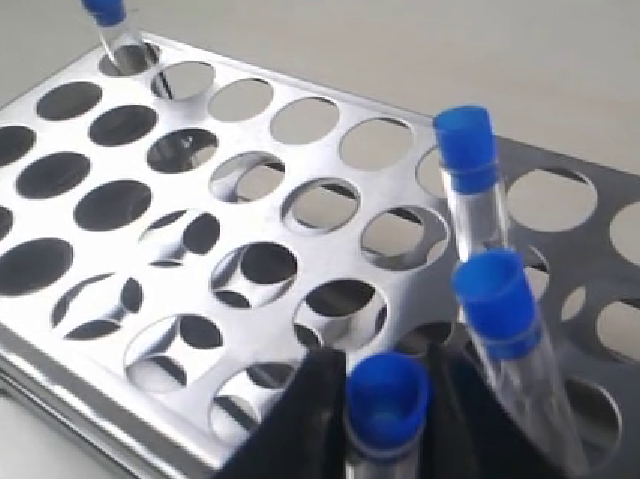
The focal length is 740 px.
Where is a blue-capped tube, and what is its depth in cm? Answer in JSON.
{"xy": [388, 386], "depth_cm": 10.4}
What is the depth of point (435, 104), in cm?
36.2
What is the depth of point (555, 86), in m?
0.358
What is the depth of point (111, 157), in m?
0.217
